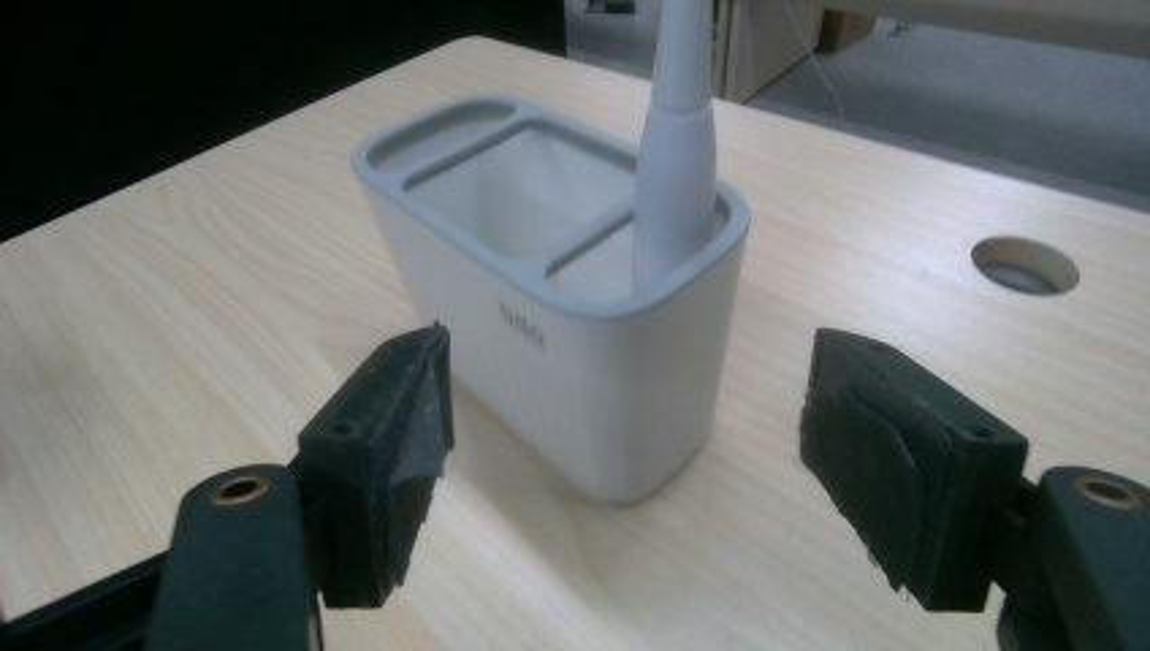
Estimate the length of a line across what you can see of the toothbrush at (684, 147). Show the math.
Physical size ≈ 2.0 cm
Opposite edges: (642, 146), (715, 149)
Size in the image = √((715 − 642)² + (149 − 146)²) = 73 px
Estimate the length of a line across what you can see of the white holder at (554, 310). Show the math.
Physical size ≈ 16.5 cm
Opposite edges: (409, 119), (717, 394)
Size in the image = √((717 − 409)² + (394 − 119)²) = 413 px
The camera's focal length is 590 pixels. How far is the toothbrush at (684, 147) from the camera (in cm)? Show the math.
Distance from the camera = focal length × physical size ÷ size in the image = 590 × 2.0 ÷ 73 = 16.2 cm
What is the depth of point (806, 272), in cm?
32.2
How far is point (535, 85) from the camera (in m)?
0.520
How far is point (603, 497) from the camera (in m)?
0.232
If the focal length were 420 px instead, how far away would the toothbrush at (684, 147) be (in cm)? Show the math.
Distance from the camera = focal length × physical size ÷ size in the image = 420 × 2.0 ÷ 73 = 11.5 cm
